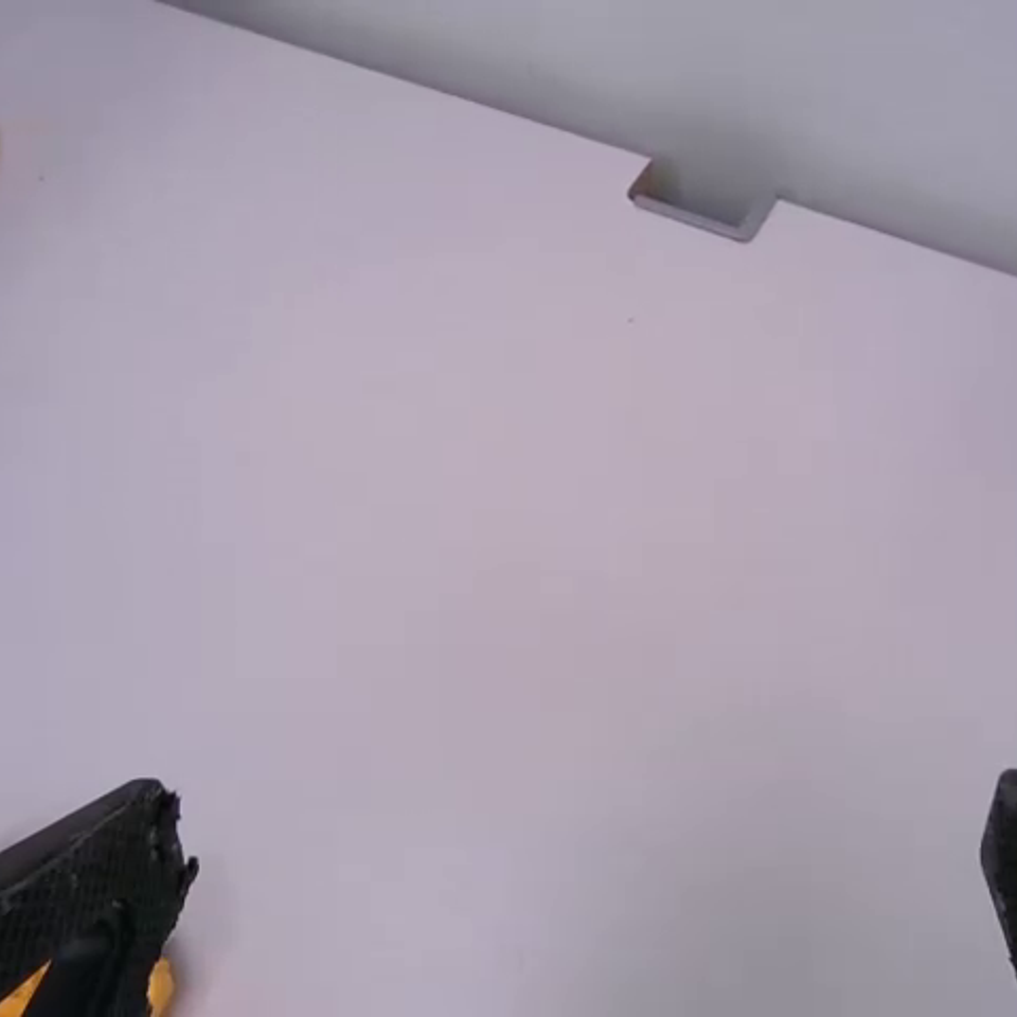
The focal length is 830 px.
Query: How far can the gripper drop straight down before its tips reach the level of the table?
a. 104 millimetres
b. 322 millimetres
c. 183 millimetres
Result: c
